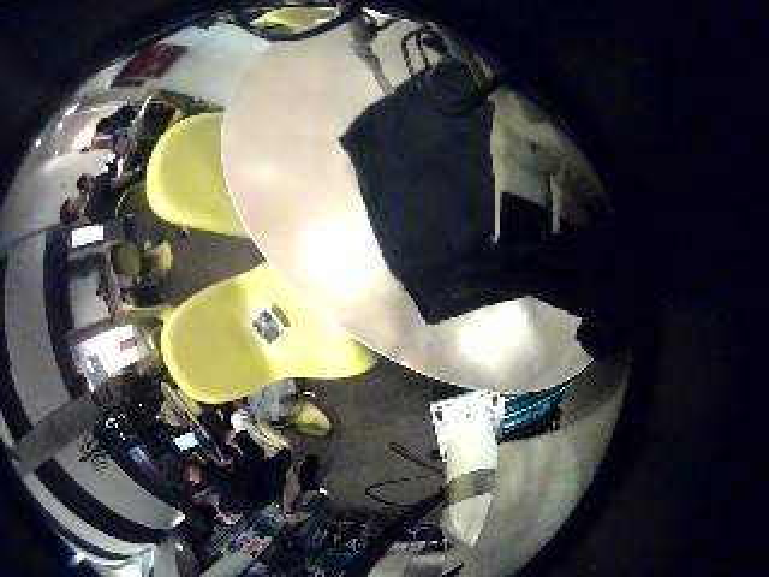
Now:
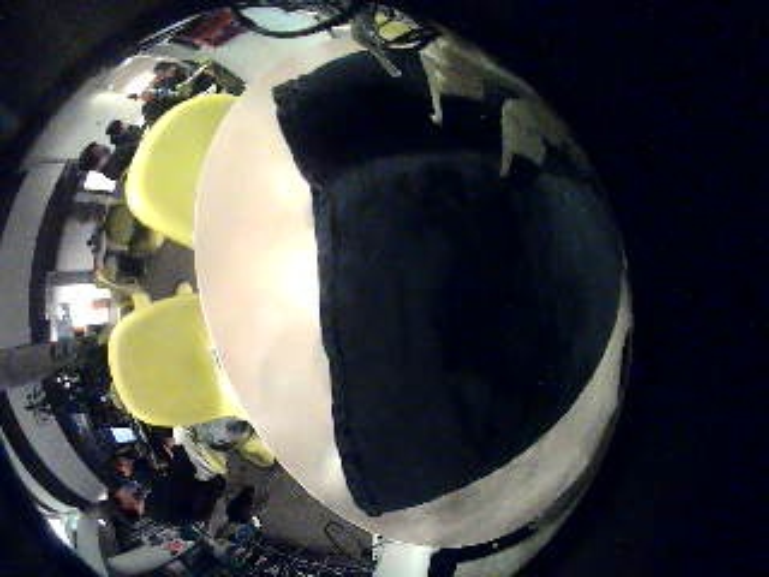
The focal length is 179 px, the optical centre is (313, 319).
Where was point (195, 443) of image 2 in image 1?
[255, 425]
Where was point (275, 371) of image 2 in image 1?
[317, 253]
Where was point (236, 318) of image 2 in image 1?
[285, 236]
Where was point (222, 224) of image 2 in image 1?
[259, 192]
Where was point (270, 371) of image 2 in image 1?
[314, 255]
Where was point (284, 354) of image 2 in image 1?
[320, 239]
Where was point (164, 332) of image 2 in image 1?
[209, 319]
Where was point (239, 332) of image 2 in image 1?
[289, 244]
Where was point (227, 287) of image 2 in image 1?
[274, 223]
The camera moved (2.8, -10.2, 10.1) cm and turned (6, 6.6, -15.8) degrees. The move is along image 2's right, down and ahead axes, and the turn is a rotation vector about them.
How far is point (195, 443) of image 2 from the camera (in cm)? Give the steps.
In image 1: (255, 425)
Lens distortion: too large to triangulate
Estimated depth ≈ 86.7 cm
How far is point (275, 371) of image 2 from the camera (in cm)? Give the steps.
In image 1: (317, 253)
Lens distortion: small
With the camera's turn undone = (317, 253) rotated by (-6, -6.6, 15.8) degrees = (312, 274)
Disparity in y = 274 - 371 = -97 px
Pixels from centre = 274 - 319 = -45 px
Depth = (focal length * move down - pixels from centre * move ahead) / disparity = (179 * (-10.2) - (-45) * 10.1) / (-97) = (-1825.8 - (-454.5)) / (-97) = -1371.3 / (-97) = 14.1 cm
